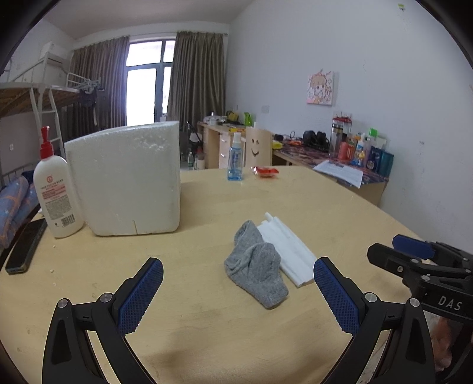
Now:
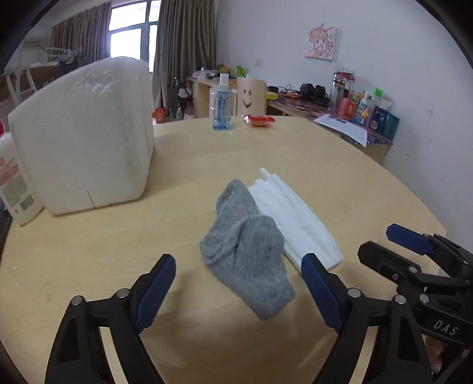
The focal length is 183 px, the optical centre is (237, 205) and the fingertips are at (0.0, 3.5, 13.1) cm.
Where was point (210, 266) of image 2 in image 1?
[231, 275]
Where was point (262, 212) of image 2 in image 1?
[266, 241]
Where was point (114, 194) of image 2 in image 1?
[156, 226]
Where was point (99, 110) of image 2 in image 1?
[153, 163]
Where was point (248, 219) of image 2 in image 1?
[257, 245]
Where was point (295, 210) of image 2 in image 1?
[289, 241]
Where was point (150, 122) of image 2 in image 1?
[179, 172]
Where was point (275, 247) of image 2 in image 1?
[275, 262]
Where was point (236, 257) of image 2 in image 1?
[249, 269]
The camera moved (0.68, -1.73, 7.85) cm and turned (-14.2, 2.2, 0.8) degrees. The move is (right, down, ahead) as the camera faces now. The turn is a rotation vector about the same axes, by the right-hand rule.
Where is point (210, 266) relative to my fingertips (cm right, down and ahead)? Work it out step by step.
Match in image 1: (231, 275)
Lens distortion: small
Corrected for the turn = (231, 275) rotated by (14.2, -2.2, -0.8) degrees = (225, 227)
Disparity in y = 227 − 266 = -39 px
Pixels from centre = 227 − 205 = 22 px
Depth = (focal length × move down − pixels from centre × move ahead) ÷ disparity = (183 × (-1.73) − 22 × 7.85) ÷ (-39) = (-316.59 − 172.7) ÷ (-39) = -489.29 ÷ (-39) = 12.5 cm
Right of the camera ≈ -2.0 cm
Down from the camera ≈ 4.4 cm
Offset = (right, down, depth) − fingertips = (-2.0, 4.4, 12.5) − (0.0, 3.5, 13.1) = (-2.0, 0.9, -0.6) cm
Between the fingers? yes
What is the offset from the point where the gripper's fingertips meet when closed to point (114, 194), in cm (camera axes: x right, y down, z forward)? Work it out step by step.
Match in image 1: (156, 226)
Lens distortion: too large to triangulate
Estimated depth ≈ 17.4 cm
Right of the camera ≈ -14.1 cm
Down from the camera ≈ -1.3 cm
Offset = (right, down, depth) − fingertips = (-14.1, -1.3, 17.4) − (0.0, 3.5, 13.1) = (-14.1, -4.8, 4.3) cm
Between the fingers? no
